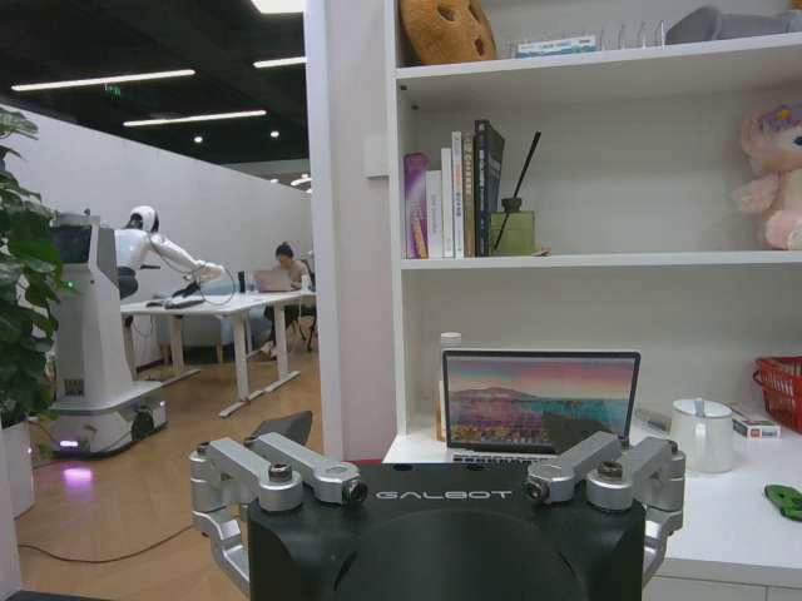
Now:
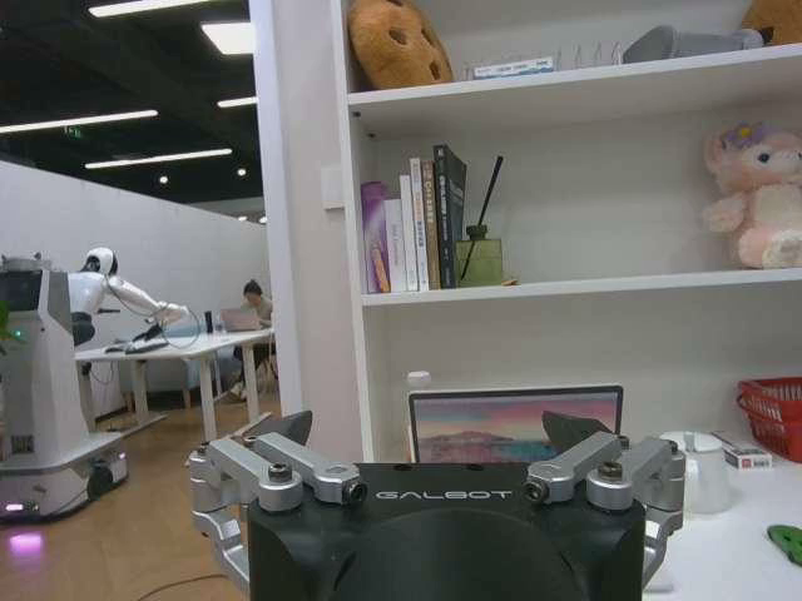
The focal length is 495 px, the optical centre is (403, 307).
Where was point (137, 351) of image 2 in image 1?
[175, 306]
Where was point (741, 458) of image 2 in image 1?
[750, 428]
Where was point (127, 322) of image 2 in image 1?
[167, 278]
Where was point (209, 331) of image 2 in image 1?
[242, 290]
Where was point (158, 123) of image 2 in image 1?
[196, 82]
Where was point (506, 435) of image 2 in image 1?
[530, 392]
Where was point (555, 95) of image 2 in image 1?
[596, 74]
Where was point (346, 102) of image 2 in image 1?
[394, 76]
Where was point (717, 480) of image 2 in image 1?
[723, 444]
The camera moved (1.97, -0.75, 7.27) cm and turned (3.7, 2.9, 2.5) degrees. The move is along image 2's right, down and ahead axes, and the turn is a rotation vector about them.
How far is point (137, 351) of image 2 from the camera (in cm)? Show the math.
Match in image 1: (175, 306)
Lens distortion: small
With the camera's turn undone = (175, 306) rotated by (-3.7, -2.9, -2.5) degrees = (144, 349)
Disparity in x = 144 - 137 = 7 px, too small to triangulate
Depth ≈ 329.2 cm
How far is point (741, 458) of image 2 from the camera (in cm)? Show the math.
Match in image 1: (750, 428)
Lens distortion: small
With the camera's turn undone = (750, 428) rotated by (-3.7, -2.9, -2.5) degrees = (725, 443)
Disparity in x = 725 - 741 = -16 px
Pixels from centre = 725 - 403 = 322 px
Depth = (focal length · move right - pixels from centre · move ahead) / disparity = (495 · 1.97 - 322 · 7.27) / (-16) = (975.15 - 2340.94) / (-16) = -1365.79 / (-16) = 85.4 cm
